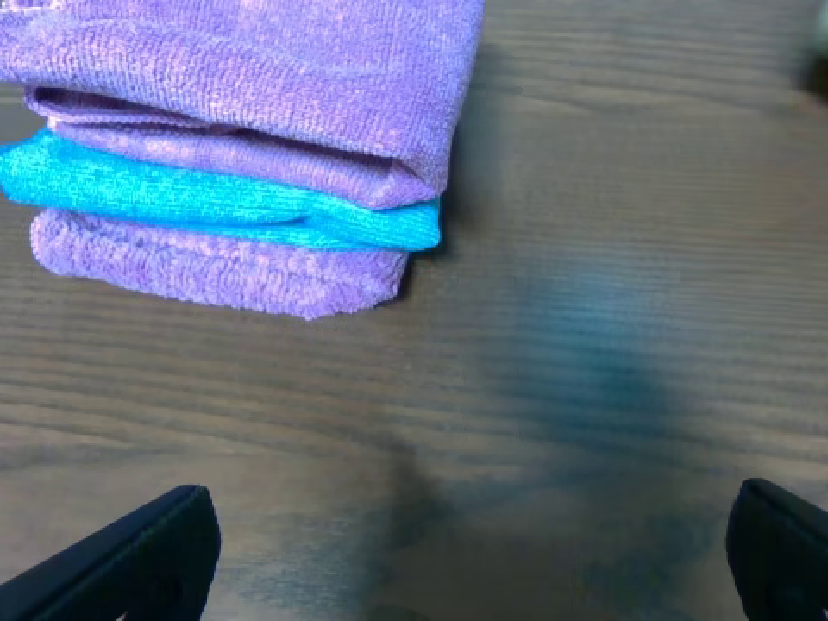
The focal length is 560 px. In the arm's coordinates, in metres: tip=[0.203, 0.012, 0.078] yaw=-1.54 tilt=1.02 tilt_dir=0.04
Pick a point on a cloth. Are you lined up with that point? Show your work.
Cloth: pixel (62, 175)
Spot straight below the gripper: (462, 579)
Error right in the picture ≈ -0.138 m
Error up in the picture ≈ 0.118 m
Picture right, in the arm's axes = (cos(yaw), sin(yaw)) = (cos(-1.54), sin(-1.54)) = (0.031, -1.000)
Picture up, in the arm's axes = (-sin(yaw), cos(yaw)) = (1.000, 0.031)
Move = error right × picture right + error up × picture up = -0.138 × (0.031, -1.000) + 0.118 × (1.000, 0.031) = (0.114, 0.142) m
New position = tip + move = (0.203, 0.012) + (0.114, 0.142) = (0.317, 0.154) m
Length of the move = √(0.114² + 0.142²) = 0.182 m
Lined up (within 0.02 m)? 0.182 ≥ 0.02, so no
